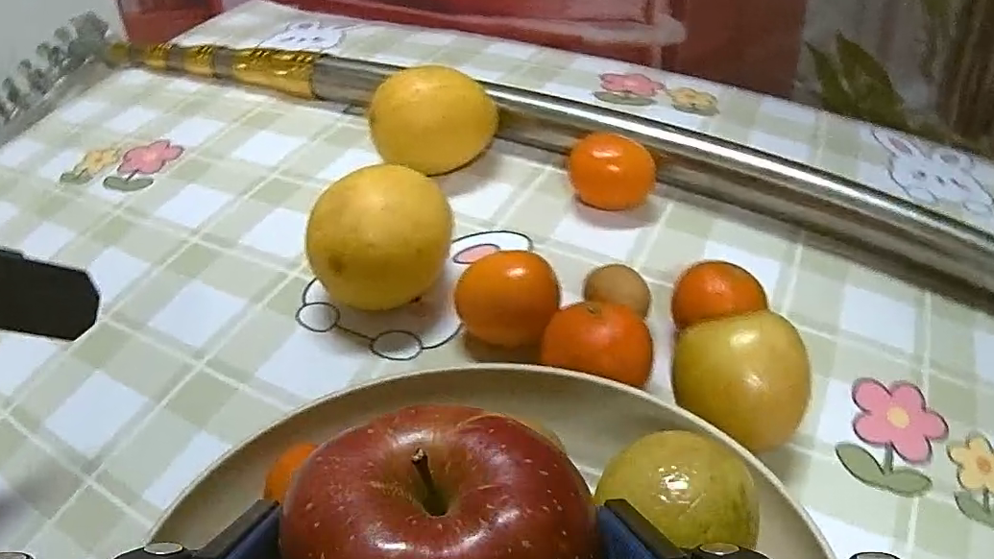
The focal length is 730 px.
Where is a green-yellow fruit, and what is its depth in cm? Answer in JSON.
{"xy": [678, 487], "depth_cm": 17.1}
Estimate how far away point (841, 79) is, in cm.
55.3
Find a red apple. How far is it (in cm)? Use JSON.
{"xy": [443, 540], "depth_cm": 11.5}
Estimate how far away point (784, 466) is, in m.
0.223
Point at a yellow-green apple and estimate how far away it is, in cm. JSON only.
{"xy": [742, 378], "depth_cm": 20.5}
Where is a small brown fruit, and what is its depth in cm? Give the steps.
Pixel: (616, 290)
Opposite edges: (586, 277), (651, 297)
Size in pixels = sqrt((651 - 586)^2 + (297 - 277)^2) = 68 px
Actual size: about 2.5 cm
Distance from the camera = focal length * actual size / size in pixels = 730 * 2.5 / 68 = 26.8 cm
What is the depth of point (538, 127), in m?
0.358
